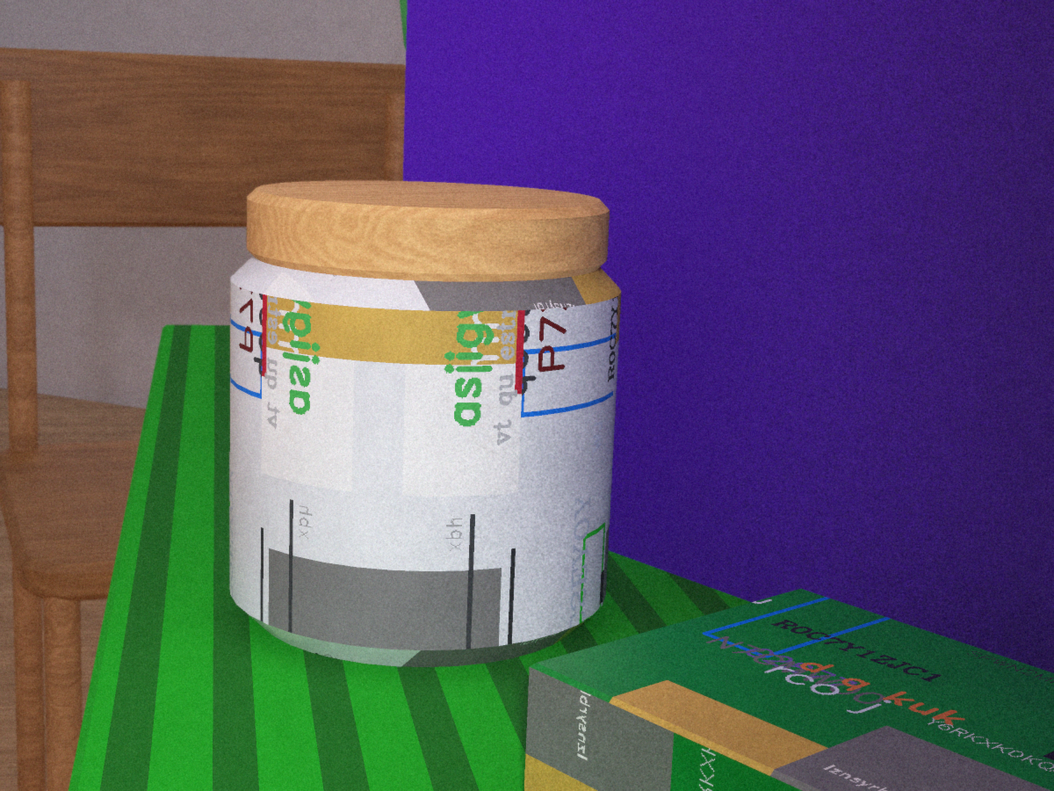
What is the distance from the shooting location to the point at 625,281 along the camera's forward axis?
412 mm

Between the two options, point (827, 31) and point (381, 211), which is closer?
point (381, 211)

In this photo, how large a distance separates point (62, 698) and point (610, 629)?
976mm

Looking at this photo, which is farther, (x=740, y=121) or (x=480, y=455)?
(x=740, y=121)

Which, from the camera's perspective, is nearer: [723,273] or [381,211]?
[381,211]

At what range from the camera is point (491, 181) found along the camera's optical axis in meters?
0.449

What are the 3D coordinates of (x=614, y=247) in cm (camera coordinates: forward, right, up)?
(41.4, 2.3, 3.9)

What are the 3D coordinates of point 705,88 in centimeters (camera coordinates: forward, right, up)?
(38.4, 4.3, 7.4)

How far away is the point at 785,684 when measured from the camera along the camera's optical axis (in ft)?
0.858

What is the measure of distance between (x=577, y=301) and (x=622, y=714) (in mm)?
108

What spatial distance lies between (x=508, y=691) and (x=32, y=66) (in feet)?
4.363

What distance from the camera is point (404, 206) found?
31.8cm

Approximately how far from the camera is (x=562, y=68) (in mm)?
422

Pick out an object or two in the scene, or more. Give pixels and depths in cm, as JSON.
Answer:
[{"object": "jar", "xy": [422, 418], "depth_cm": 32.1}]

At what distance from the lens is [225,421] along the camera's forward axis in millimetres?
563

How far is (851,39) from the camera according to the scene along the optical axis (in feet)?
1.147

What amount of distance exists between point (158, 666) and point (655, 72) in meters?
0.187

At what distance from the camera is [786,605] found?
30.1 cm
